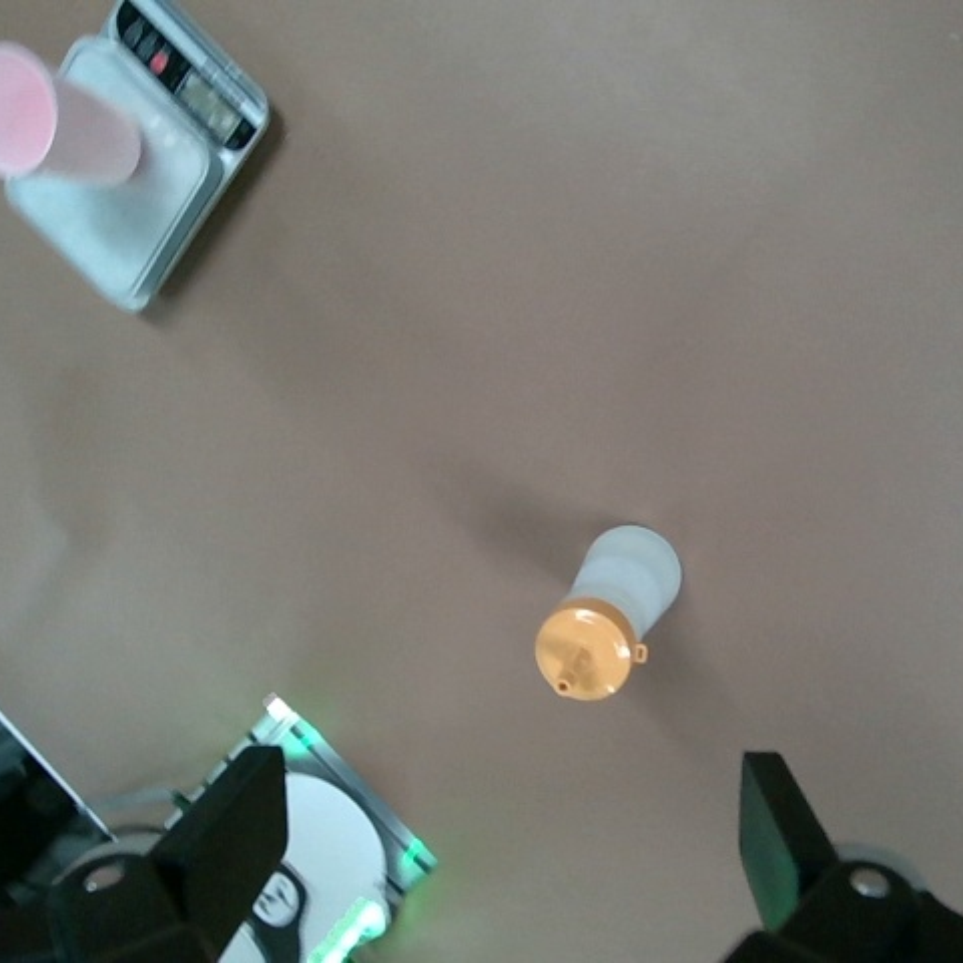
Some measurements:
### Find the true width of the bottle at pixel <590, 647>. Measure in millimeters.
~48 millimeters

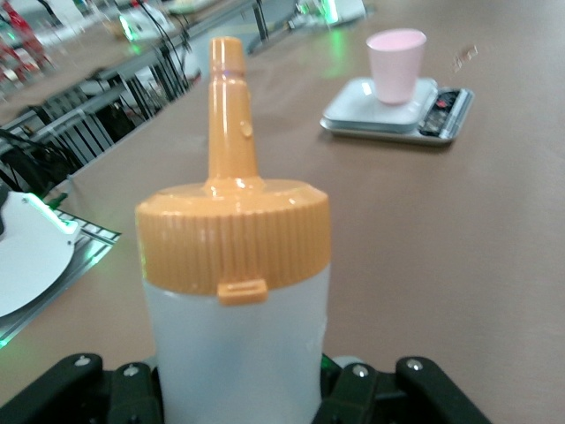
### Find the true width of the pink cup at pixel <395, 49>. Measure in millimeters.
~67 millimeters

